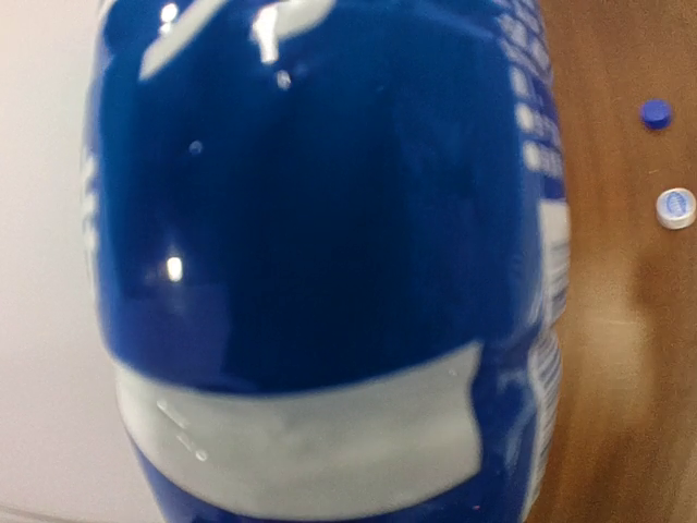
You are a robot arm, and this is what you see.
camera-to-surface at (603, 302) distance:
25.7cm
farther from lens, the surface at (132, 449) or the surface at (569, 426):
the surface at (132, 449)
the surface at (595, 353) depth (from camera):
25.0cm
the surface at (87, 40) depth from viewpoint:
39.9cm
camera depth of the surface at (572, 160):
31.7cm
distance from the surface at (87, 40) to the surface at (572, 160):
70.9cm
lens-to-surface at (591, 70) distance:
32.2cm
